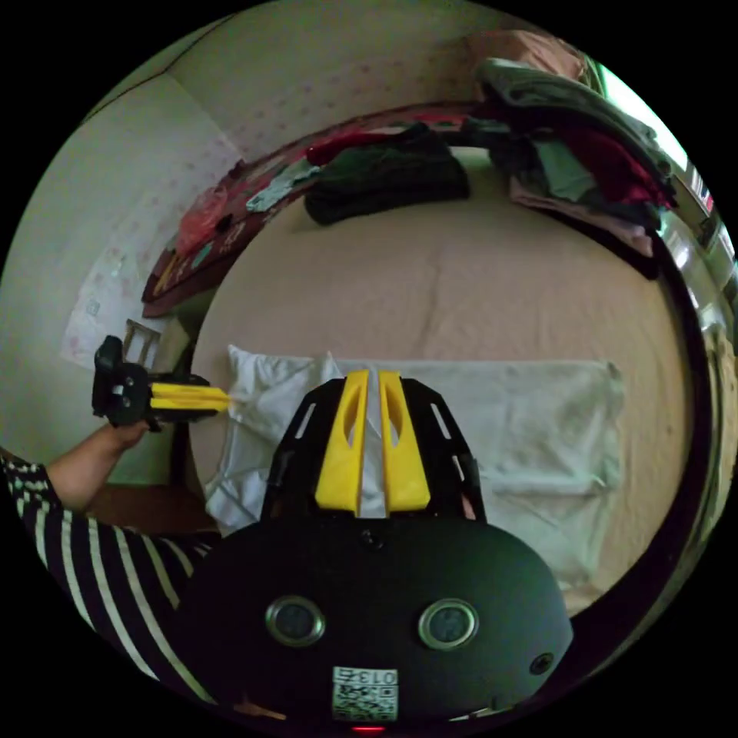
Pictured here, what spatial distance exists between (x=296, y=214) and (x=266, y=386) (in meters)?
0.436

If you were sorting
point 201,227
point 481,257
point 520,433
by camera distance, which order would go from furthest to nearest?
point 201,227
point 481,257
point 520,433

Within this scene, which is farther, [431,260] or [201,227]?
[201,227]

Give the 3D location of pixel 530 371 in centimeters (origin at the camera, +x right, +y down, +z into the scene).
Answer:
(17.0, -0.3, 19.4)

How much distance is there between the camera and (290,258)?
1.223ft

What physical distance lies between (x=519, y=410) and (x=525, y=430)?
2.2 centimetres

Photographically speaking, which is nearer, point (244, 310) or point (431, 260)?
point (431, 260)

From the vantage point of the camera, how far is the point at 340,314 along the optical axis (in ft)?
0.948

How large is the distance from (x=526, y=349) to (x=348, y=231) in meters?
0.347

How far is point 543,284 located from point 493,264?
0.073 meters

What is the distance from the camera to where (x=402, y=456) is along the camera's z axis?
7.2 cm

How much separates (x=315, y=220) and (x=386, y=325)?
11.22 inches

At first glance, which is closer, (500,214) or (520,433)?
(520,433)

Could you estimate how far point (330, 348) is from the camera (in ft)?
0.909

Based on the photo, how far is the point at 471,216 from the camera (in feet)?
0.895

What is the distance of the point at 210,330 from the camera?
40.7 cm

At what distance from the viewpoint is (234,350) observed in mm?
316

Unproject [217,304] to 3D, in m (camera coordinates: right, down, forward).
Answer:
(-0.367, -0.170, 0.427)

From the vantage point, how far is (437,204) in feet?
0.987

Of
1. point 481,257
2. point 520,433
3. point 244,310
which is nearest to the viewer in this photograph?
point 520,433

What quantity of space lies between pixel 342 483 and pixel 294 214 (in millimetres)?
602

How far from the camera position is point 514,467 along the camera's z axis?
0.575 ft

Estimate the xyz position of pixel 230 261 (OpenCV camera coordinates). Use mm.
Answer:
(-561, -451, 685)
